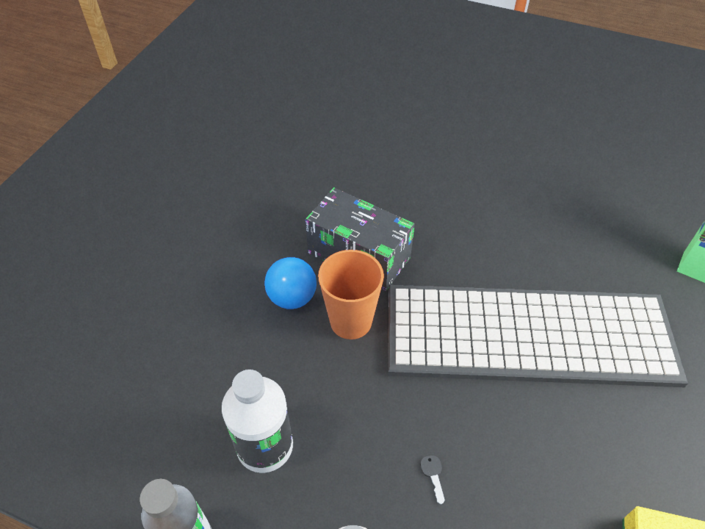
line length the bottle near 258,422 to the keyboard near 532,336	37 cm
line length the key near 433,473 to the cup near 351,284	25 cm
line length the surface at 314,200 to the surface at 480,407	39 cm
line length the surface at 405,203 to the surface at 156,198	37 cm
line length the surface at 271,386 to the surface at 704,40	296 cm
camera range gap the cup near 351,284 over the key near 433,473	11 cm
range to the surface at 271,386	64 cm
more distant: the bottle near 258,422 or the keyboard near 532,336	The keyboard
